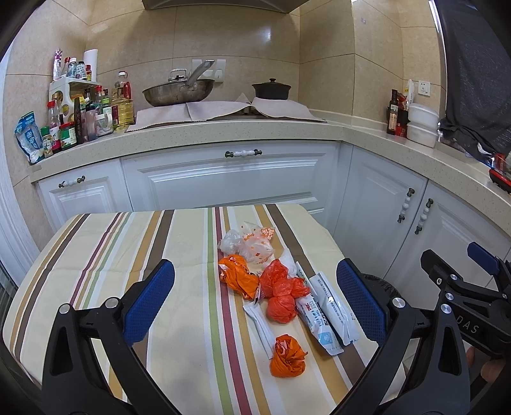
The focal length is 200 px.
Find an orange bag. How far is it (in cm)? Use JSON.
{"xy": [236, 276], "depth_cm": 28.2}
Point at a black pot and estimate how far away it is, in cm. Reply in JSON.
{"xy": [271, 91], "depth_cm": 77.7}
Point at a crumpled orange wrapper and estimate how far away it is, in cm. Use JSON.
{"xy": [287, 351], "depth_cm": 18.4}
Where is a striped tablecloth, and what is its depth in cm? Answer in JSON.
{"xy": [112, 255], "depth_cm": 34.1}
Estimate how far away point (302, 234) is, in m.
0.440
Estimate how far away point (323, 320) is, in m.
0.227
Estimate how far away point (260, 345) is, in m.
0.219
